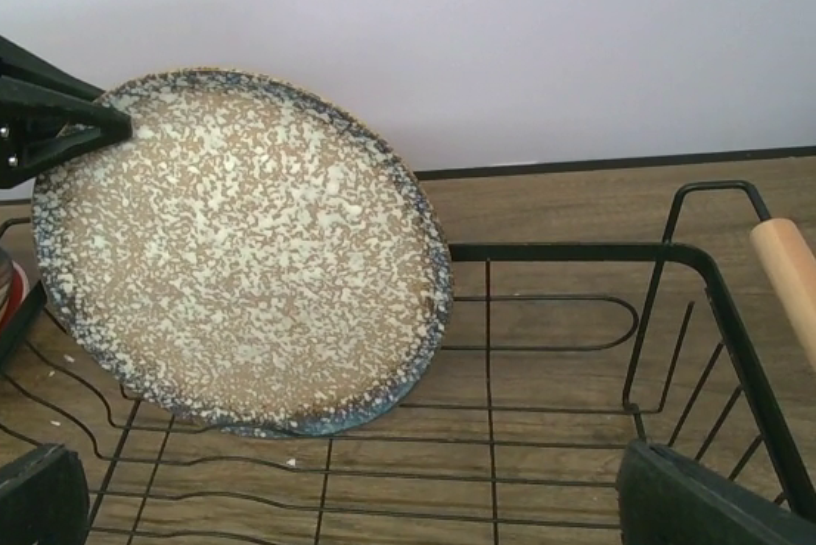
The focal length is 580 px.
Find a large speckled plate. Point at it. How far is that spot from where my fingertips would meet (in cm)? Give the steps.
Where the fingertips would meet: at (351, 479), depth: about 9.5 cm
Large speckled plate: at (244, 257), depth: about 36.9 cm
Ahead = object depth - fingertip depth = 36.9 - 9.5 = 27.4 cm
Right of the fingertips: about -6.4 cm
Down from the fingertips: about -4.3 cm
Distance = sqrt(ahead^2 + right^2 + down^2) = sqrt(27.4^2 + (-6.4)^2 + (-4.3)^2) = 28.5 cm
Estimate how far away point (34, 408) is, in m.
0.52
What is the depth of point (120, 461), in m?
0.47
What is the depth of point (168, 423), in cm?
48.5
